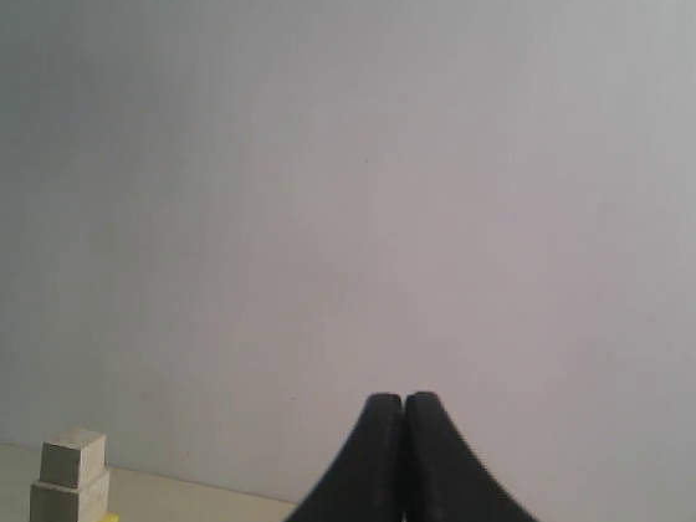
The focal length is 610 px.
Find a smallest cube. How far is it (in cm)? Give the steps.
Pixel: (72, 459)
Endpoints: (70, 487), (75, 428)
Size in the image = √((75 − 70)² + (487 − 428)²) = 59 px
Real size ≈ 5.8 cm
Depth = focal length × real size / size in the image = 610 × 5.8 / 59 = 60.0 cm
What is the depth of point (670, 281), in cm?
83.9
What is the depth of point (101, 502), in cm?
62.3
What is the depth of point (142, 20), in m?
0.891
